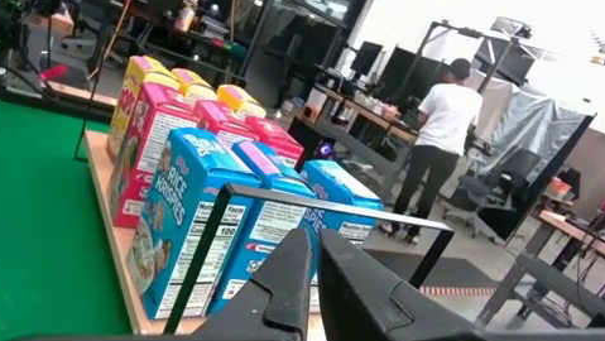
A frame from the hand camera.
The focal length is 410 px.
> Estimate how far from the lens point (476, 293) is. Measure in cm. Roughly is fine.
Depth: 272 cm.
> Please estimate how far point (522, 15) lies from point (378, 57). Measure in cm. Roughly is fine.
The distance is about 128 cm.
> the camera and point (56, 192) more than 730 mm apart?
no
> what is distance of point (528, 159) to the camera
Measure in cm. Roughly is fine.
About 384 cm.
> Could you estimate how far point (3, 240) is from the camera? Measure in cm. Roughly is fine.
I'd estimate 31 cm.
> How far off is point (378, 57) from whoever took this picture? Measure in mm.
Estimated at 3616 mm.
